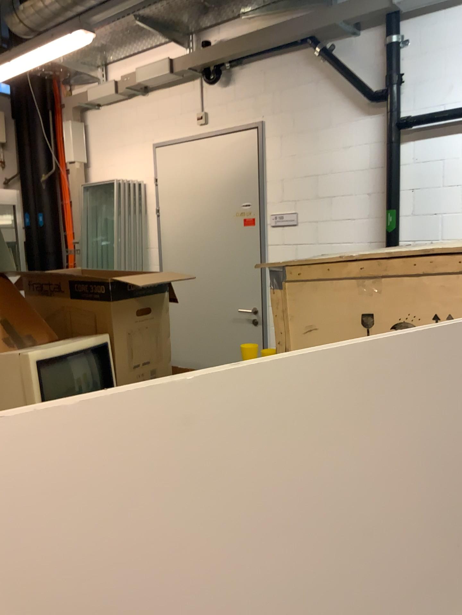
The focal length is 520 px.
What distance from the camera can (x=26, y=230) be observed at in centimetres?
442

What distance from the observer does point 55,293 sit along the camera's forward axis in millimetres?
2072

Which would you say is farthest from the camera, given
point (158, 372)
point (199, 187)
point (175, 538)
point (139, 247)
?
point (139, 247)

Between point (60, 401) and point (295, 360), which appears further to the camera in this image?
point (295, 360)

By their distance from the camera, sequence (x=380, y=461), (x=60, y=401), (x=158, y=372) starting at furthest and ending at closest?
1. (x=158, y=372)
2. (x=380, y=461)
3. (x=60, y=401)

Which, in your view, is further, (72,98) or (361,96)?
(72,98)

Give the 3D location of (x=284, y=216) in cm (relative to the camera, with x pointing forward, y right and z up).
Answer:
(355, 37, 58)

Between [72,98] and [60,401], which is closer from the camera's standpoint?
[60,401]

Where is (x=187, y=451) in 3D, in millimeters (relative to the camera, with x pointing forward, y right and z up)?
(729, -60, -214)

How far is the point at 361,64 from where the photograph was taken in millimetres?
3115

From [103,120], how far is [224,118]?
4.68 feet

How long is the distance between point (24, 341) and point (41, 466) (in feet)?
4.56

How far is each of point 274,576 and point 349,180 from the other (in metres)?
2.78

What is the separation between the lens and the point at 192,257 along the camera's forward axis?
4109 mm

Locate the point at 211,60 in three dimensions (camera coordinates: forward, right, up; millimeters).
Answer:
(3492, -124, 1634)

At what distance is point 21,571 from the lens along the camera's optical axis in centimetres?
61

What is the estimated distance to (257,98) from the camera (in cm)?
358

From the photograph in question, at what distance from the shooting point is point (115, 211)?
4.43m

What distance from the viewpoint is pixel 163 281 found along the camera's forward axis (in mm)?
2186

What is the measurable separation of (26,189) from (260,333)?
2437 millimetres

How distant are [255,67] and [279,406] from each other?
327cm

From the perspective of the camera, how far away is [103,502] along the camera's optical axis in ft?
2.18

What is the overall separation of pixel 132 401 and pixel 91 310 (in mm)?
1417
